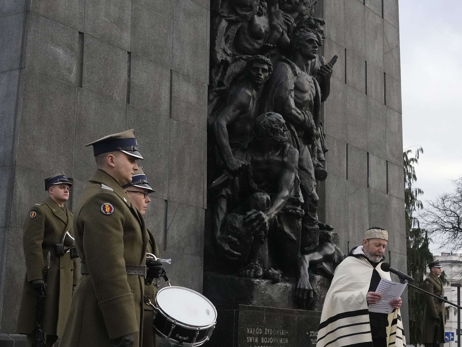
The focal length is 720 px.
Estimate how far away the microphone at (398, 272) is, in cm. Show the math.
Opposite edges: (381, 263), (412, 281)
Physical span across the view: about 31.6 cm
Span in the image = sqrt((412 - 381)^2 + (281 - 263)^2) = 36 px
Distance from the camera = focal length * physical span / span in the image = 720 * 31.6 / 36 = 632.0 cm
